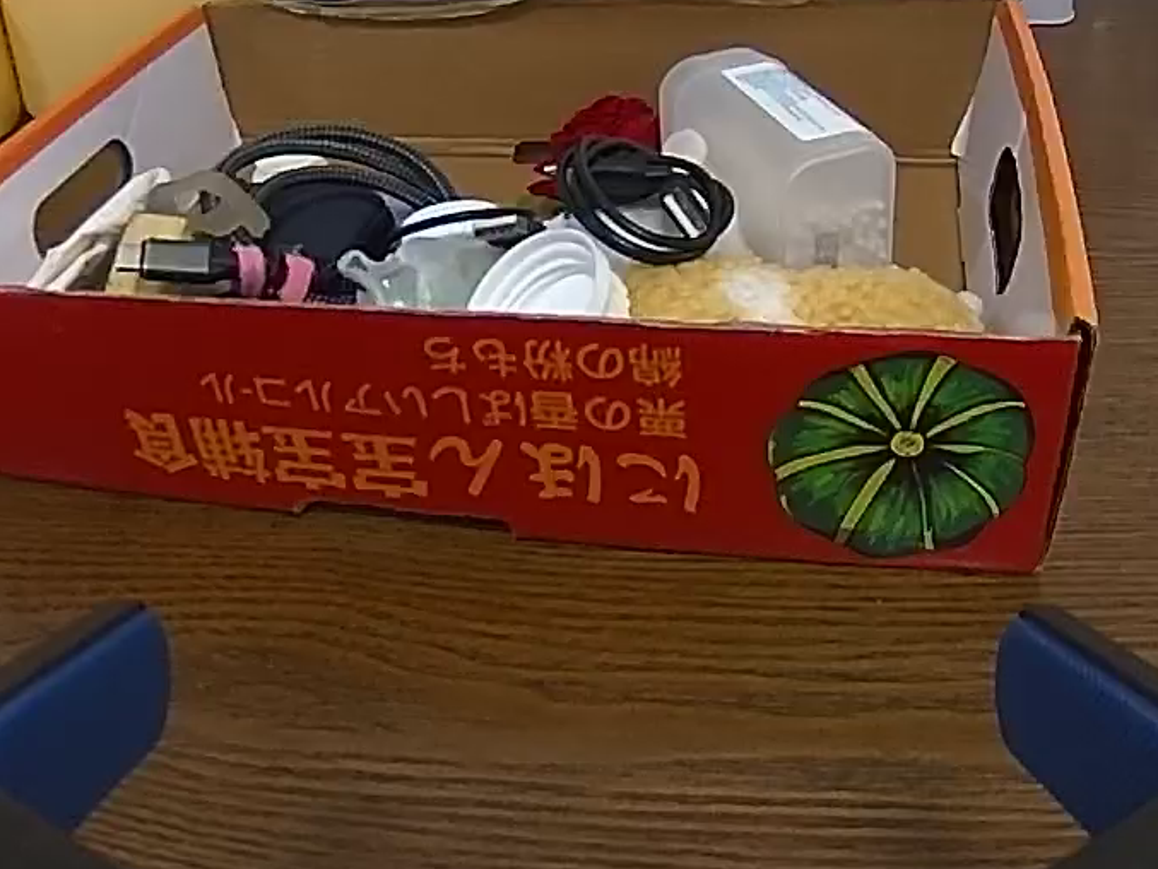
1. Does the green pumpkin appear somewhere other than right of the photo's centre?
no
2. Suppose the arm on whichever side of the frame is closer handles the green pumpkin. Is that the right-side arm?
yes
